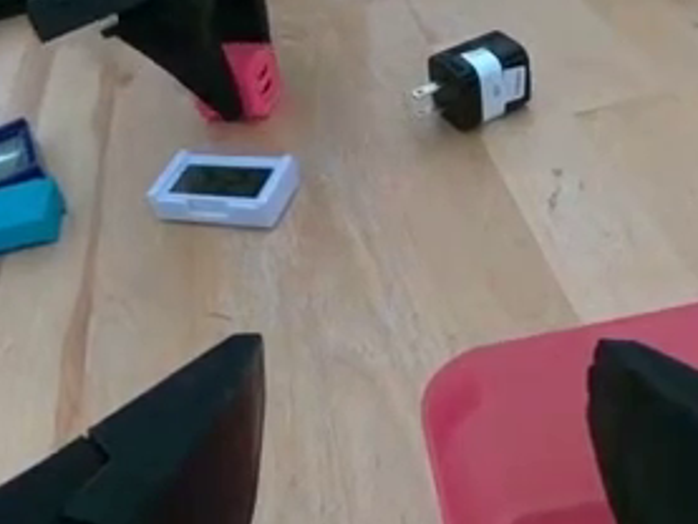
- the spot at (154, 99) z distance from camera: 472 millimeters
- closer one (the spot at (369, 137), the spot at (54, 104)): the spot at (369, 137)
- greater camera distance (the spot at (666, 215), the spot at (490, 129)): the spot at (490, 129)
